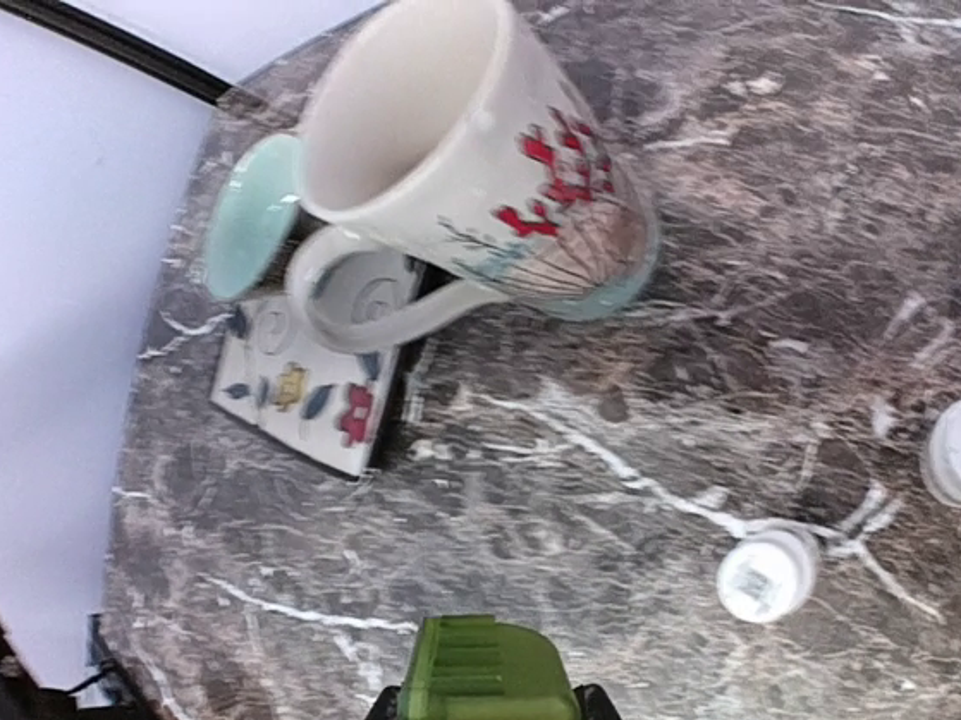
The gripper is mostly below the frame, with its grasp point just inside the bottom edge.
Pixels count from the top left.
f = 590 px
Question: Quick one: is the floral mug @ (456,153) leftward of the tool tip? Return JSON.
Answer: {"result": true}

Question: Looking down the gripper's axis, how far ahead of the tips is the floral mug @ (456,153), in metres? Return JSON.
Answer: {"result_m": 0.099}

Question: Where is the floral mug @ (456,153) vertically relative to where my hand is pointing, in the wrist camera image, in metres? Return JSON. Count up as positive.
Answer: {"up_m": 0.086}

